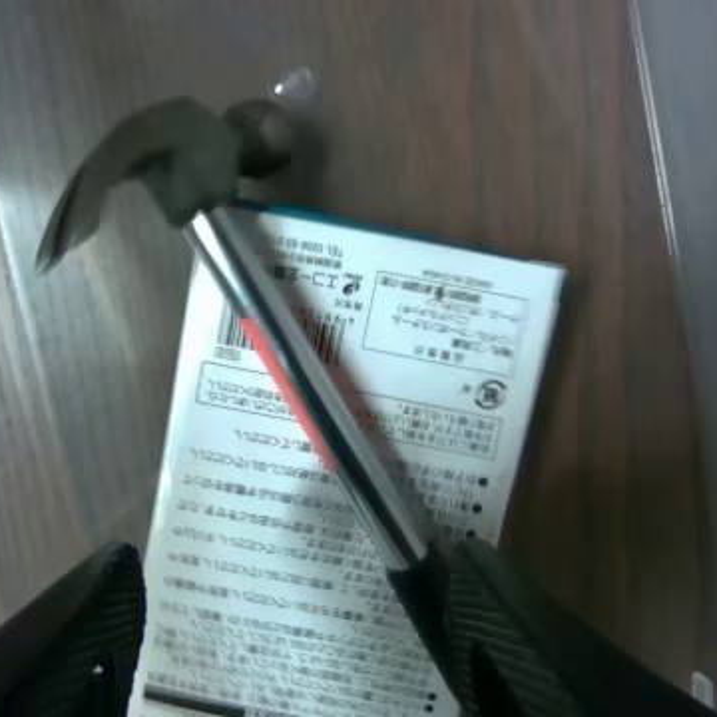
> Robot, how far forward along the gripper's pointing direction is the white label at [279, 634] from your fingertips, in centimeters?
3.1 centimetres.
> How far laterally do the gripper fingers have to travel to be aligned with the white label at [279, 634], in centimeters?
0.1 centimetres to the left.
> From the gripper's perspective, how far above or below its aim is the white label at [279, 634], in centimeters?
4.3 centimetres down.
